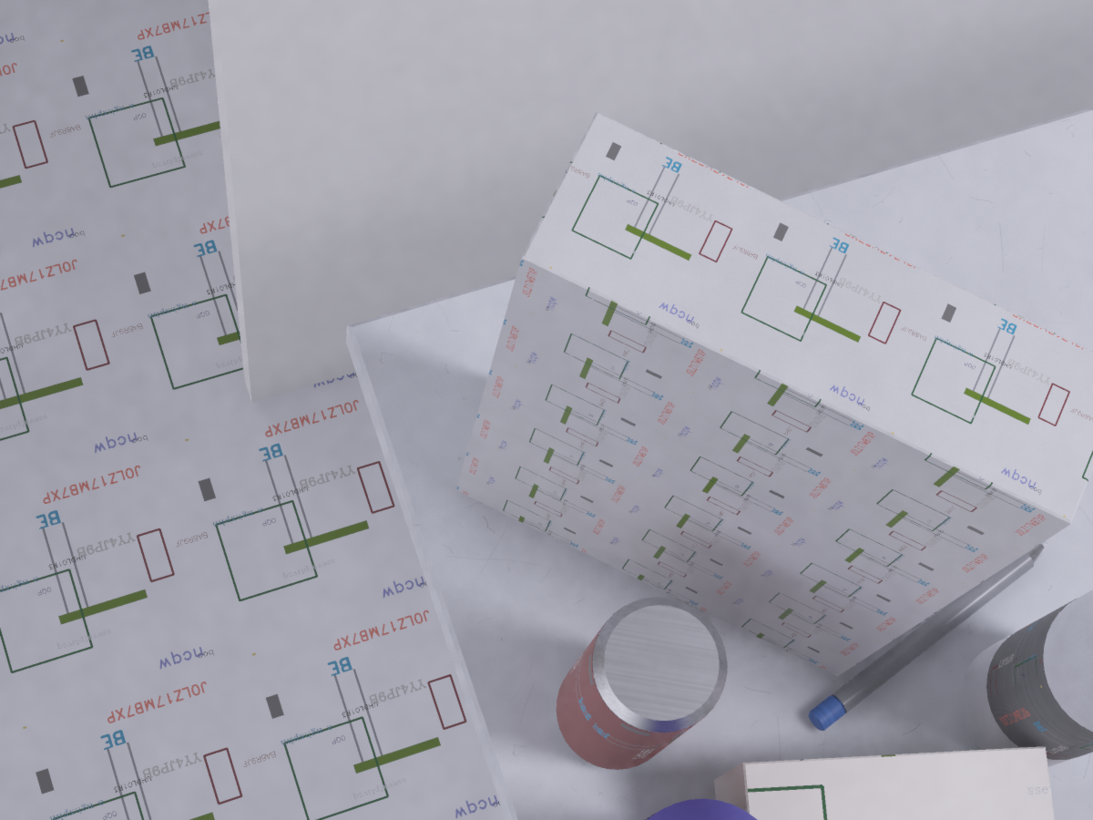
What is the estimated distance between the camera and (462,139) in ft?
4.293

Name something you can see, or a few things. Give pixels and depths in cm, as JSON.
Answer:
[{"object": "pen", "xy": [918, 641], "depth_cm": 96.7}, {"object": "box", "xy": [769, 407], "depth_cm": 70.0}]

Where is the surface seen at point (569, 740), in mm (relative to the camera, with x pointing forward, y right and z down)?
(934, 10, 144)

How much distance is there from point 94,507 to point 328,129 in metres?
0.542

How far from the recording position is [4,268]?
5.583ft

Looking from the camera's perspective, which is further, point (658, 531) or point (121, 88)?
point (121, 88)

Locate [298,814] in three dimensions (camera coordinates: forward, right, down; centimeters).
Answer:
(161.0, -18.7, 30.5)

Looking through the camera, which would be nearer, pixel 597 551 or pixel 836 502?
pixel 836 502

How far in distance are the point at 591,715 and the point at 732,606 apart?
109mm

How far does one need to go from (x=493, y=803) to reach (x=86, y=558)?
0.364m

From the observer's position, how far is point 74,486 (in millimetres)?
1660

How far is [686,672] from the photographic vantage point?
82.6 centimetres

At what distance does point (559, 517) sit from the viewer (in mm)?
936

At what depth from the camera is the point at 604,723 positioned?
0.851 m

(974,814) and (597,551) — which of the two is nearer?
(974,814)

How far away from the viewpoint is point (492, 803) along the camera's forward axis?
162.8cm

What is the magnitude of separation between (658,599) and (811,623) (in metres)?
0.102

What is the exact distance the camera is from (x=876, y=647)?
35.35 inches
